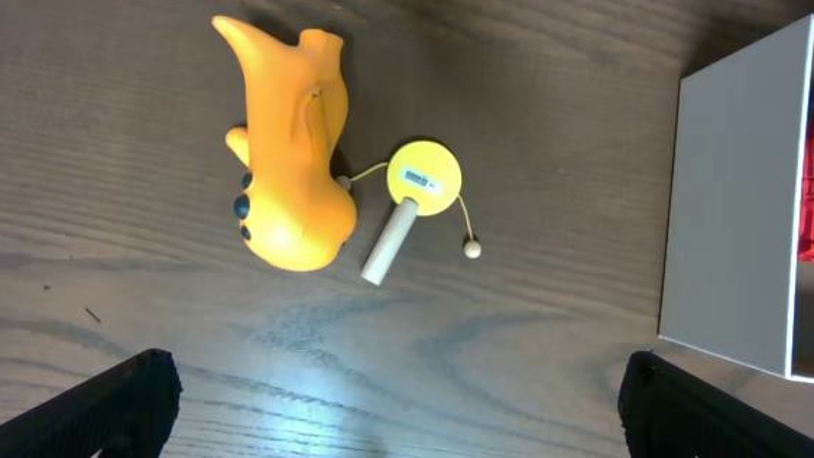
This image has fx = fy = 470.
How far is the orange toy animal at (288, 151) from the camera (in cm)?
26.7
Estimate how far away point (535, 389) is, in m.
0.318
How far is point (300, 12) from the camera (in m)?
0.325
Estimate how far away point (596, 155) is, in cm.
33.1
